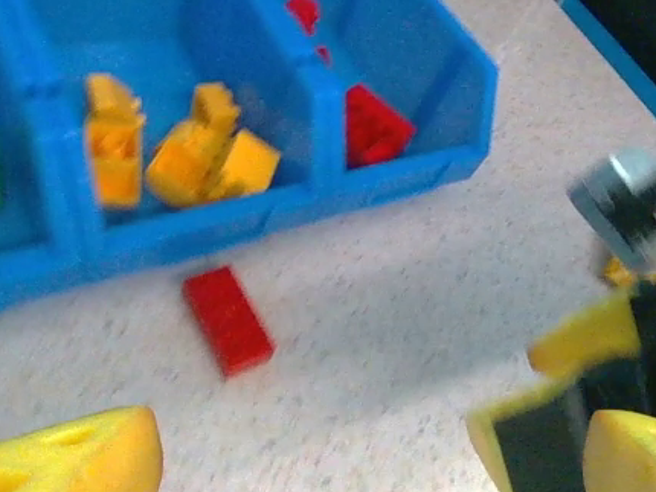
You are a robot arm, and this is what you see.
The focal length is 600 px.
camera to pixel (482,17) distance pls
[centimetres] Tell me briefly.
Measured from the camera, pixel (482,17) is 69.5 cm away.
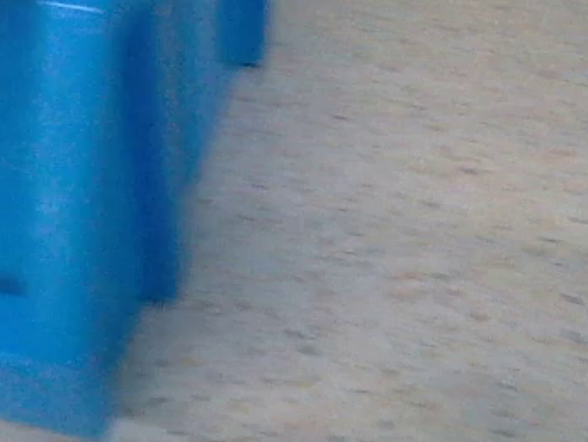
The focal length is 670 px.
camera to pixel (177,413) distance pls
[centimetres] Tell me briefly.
Measured from the camera, pixel (177,413) is 18.0 cm away.
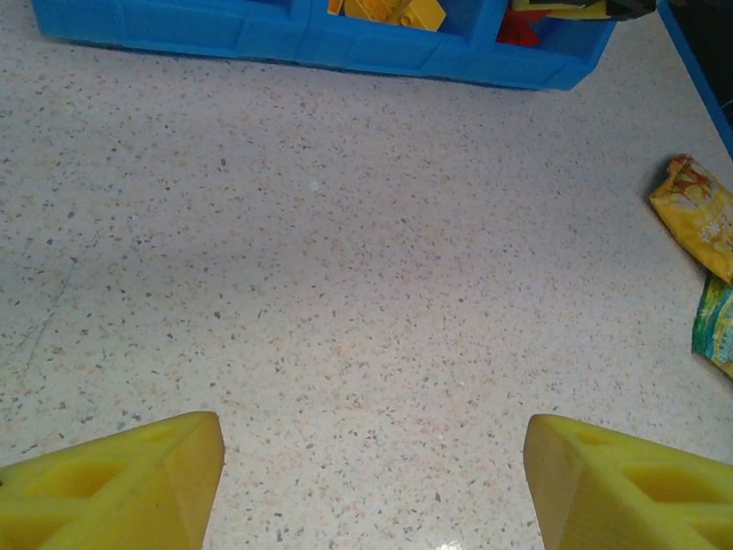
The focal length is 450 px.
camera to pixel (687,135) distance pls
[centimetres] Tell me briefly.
Measured from the camera, pixel (687,135) is 60.0 cm away.
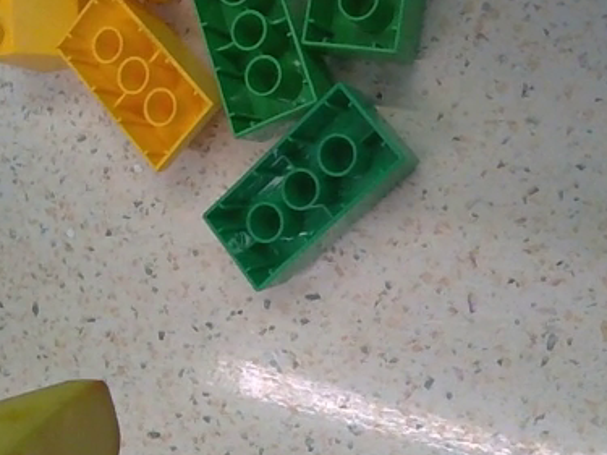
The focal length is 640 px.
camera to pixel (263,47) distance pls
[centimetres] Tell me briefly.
Measured from the camera, pixel (263,47) is 20.1 cm away.
